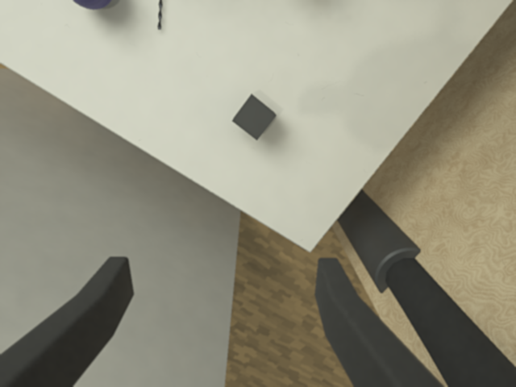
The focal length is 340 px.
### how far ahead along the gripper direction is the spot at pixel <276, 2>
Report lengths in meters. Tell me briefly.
Roughly 0.343 m ahead of the tips.

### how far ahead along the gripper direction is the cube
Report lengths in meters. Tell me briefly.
Roughly 0.297 m ahead of the tips.

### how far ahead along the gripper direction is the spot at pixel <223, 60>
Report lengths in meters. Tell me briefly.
Roughly 0.339 m ahead of the tips.

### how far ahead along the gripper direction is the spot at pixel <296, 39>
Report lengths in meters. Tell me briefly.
Roughly 0.341 m ahead of the tips.

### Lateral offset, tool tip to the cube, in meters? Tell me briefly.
Maybe 0.011 m right.

